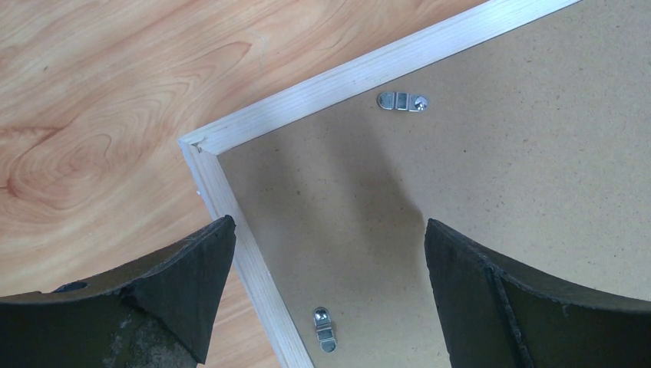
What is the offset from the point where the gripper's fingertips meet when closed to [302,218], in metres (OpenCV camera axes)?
(-0.013, -0.002, 0.017)

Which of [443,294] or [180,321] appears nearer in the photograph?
[180,321]

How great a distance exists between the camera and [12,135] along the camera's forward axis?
17.4 cm

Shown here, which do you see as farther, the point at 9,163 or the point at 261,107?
the point at 9,163

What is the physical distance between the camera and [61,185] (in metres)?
0.176

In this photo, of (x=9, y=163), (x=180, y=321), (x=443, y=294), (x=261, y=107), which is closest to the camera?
(x=180, y=321)

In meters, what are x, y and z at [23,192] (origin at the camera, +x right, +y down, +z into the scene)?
(-0.166, 0.003, 0.177)

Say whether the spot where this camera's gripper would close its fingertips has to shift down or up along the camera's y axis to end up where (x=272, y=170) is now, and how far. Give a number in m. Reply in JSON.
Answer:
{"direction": "up", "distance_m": 0.026}

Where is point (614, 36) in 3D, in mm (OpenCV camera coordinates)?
(136, -72, 157)

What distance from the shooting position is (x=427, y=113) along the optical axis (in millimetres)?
156

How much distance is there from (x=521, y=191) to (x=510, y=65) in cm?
6.1

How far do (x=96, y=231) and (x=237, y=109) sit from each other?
0.103m

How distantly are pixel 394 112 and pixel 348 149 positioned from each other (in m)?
0.028

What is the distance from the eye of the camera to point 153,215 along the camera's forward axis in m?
0.177

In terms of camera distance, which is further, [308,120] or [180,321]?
[308,120]

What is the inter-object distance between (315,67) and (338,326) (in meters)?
0.132

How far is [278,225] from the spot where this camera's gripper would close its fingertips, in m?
0.031

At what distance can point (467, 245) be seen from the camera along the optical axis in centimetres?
10.9

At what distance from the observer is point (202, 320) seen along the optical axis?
0.368ft

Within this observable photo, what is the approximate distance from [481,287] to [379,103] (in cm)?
9.8

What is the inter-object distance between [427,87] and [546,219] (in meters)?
0.088

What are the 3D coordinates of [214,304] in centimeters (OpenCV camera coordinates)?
(-4.4, 4.4, 12.4)

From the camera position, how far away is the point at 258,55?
167mm

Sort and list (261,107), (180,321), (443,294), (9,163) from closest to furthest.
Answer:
(180,321) → (443,294) → (261,107) → (9,163)

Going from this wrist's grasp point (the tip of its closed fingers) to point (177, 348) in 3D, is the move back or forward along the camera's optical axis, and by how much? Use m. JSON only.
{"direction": "back", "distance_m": 0.055}

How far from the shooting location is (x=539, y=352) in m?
0.069

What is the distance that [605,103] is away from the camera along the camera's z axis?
0.525 ft
